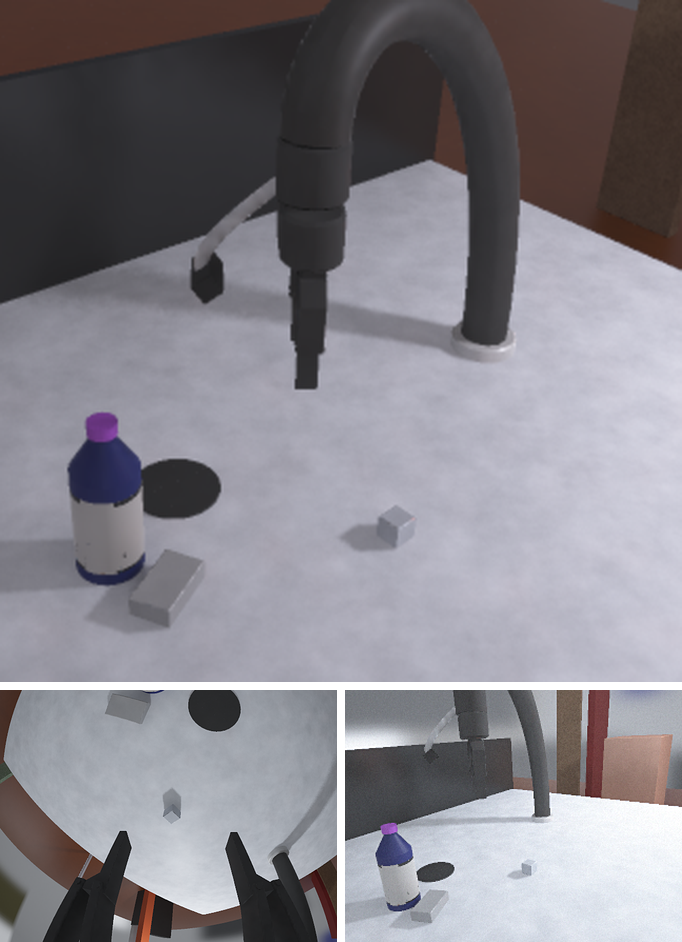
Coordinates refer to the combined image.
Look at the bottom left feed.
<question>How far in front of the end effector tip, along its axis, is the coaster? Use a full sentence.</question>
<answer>To be level with the coaster, the gripper must still advance 0.203 m.</answer>
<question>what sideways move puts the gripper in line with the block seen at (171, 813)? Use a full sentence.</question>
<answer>Seen from the wrist camera, the block seen at (171, 813) is offset from the fingertips by 0.016 m left.</answer>
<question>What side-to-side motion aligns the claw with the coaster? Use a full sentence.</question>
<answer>The arm's lateral step to align the jaws with the coaster is 0.065 m right.</answer>
